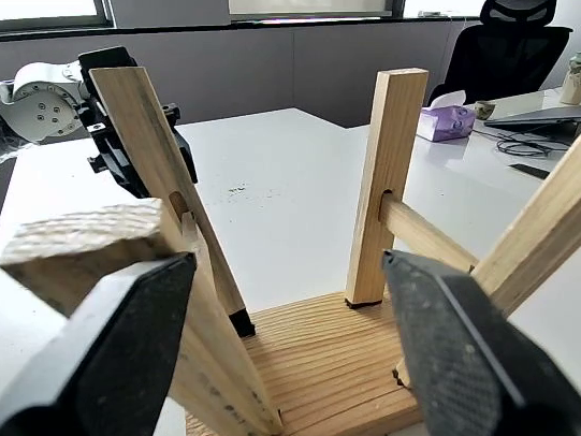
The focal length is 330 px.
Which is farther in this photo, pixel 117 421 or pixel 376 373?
pixel 376 373

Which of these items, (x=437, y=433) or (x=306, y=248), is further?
(x=306, y=248)

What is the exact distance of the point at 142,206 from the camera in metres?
0.102

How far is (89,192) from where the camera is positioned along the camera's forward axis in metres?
0.608

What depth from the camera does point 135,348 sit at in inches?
2.68

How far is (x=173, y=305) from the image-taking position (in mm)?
85

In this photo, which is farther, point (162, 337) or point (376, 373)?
point (376, 373)

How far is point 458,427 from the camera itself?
0.197ft

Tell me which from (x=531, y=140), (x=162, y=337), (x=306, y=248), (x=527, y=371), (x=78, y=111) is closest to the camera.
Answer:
(x=527, y=371)

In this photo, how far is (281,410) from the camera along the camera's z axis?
8.85 inches

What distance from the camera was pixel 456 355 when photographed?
0.062 metres

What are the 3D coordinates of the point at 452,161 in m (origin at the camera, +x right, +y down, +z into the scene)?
(0.336, -0.116, 0.676)

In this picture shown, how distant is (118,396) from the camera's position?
6.2cm

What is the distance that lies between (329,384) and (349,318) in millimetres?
68

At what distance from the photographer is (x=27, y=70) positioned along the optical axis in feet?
1.106

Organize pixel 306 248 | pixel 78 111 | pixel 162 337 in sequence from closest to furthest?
pixel 162 337 → pixel 78 111 → pixel 306 248

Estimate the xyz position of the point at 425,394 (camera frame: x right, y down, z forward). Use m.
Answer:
(0.032, 0.042, 0.074)

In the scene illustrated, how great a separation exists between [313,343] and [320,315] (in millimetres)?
31

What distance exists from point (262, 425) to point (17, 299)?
0.352 meters

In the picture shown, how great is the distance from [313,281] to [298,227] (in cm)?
12.3

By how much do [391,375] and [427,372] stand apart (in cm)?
19.6

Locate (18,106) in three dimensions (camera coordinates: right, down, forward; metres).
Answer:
(-0.260, -0.106, 0.327)

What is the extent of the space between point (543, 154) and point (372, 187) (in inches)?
26.17
